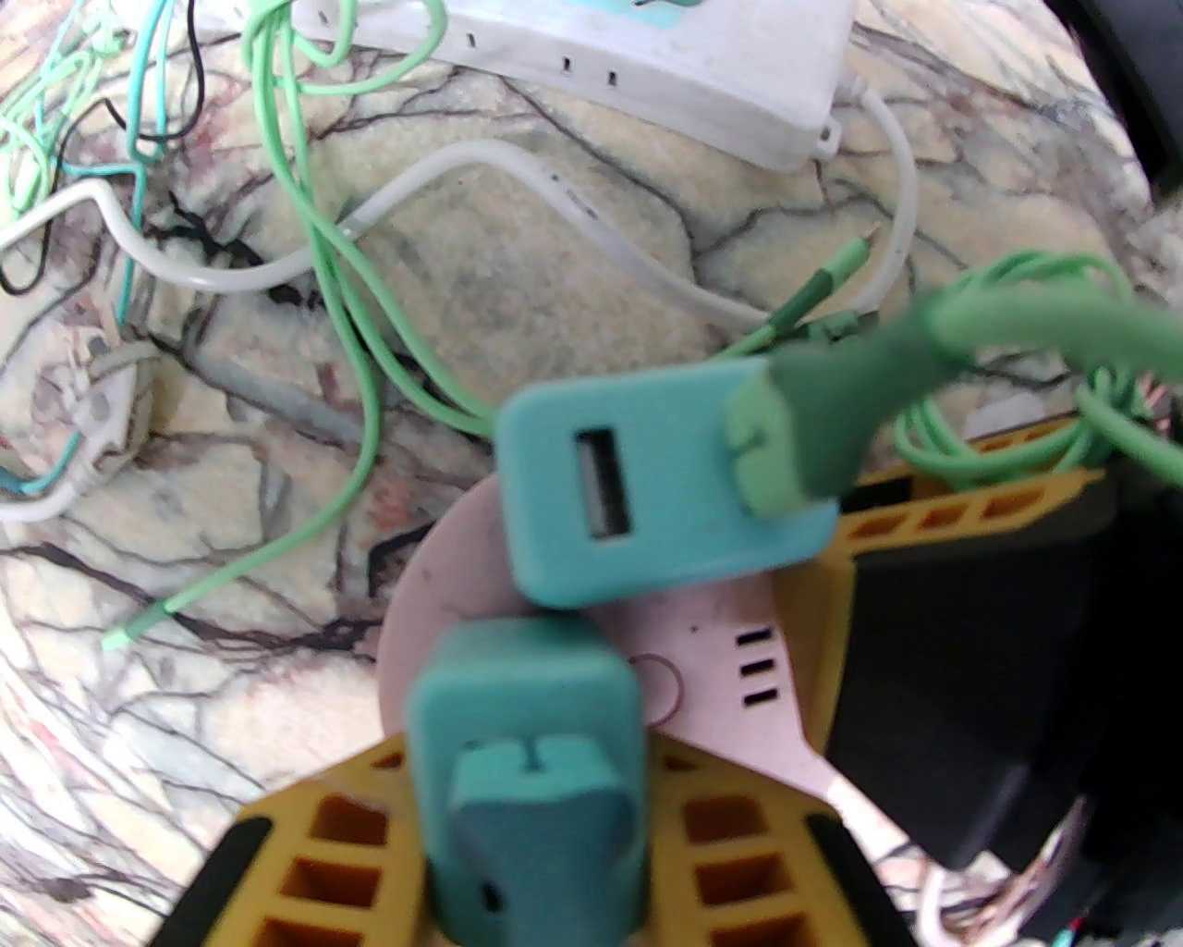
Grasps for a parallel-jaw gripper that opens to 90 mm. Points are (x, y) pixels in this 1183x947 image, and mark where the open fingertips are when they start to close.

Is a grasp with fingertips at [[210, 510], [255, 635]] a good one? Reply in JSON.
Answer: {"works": true}

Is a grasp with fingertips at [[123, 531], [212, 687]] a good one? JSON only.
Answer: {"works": true}

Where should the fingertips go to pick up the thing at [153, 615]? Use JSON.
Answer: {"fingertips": [[180, 547], [217, 635]]}

